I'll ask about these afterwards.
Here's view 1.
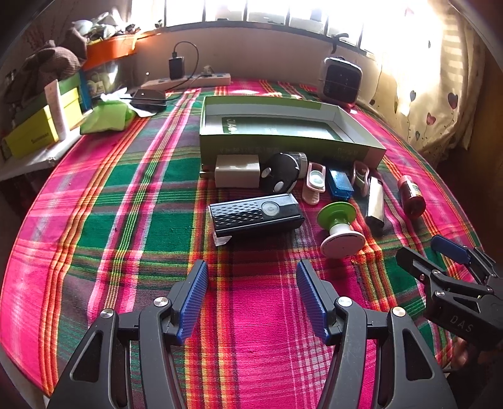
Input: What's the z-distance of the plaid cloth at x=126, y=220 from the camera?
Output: 5.7 inches
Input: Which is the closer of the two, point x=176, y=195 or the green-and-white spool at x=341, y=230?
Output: the green-and-white spool at x=341, y=230
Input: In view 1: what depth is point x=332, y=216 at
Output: 5.5 inches
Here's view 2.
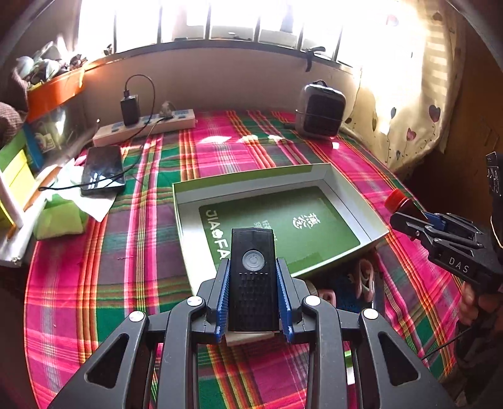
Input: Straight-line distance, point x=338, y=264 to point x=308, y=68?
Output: 23.2 inches
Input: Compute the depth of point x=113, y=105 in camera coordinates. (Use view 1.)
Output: 8.5 inches
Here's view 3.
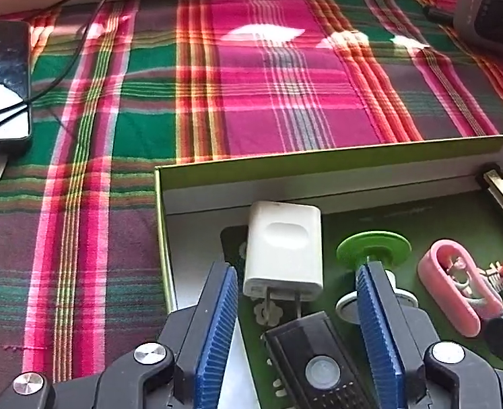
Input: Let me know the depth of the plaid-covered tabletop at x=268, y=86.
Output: 11.0 inches
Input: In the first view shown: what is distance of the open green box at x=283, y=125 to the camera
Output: 10.9 inches
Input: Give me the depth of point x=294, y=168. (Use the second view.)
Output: 10.7 inches
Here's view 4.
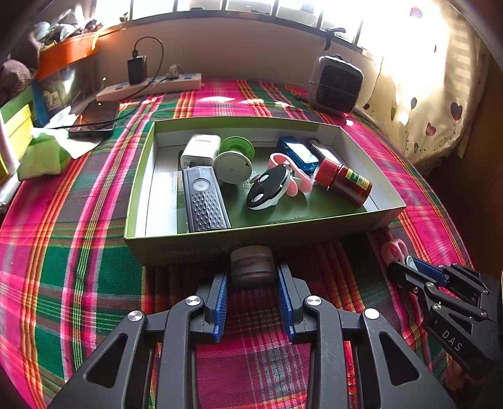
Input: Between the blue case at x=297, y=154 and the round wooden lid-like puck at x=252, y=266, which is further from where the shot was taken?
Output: the blue case
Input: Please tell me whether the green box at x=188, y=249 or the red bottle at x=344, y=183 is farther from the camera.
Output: the red bottle
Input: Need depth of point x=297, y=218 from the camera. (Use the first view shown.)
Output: 5.4 inches
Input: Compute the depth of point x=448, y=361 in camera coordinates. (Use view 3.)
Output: 2.9 inches
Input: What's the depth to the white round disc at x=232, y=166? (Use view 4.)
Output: 6.4 inches
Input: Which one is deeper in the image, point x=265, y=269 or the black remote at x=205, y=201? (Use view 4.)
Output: the black remote at x=205, y=201
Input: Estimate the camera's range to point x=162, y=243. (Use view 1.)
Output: 5.4 inches
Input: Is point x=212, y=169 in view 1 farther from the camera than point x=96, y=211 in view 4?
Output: yes
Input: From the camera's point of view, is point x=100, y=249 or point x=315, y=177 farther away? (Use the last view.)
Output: point x=315, y=177
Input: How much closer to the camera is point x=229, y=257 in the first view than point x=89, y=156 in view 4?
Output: 1.8 inches
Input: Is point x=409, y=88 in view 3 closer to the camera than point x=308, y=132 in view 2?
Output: yes
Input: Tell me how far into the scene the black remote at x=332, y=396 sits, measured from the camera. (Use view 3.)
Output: 5.4 inches
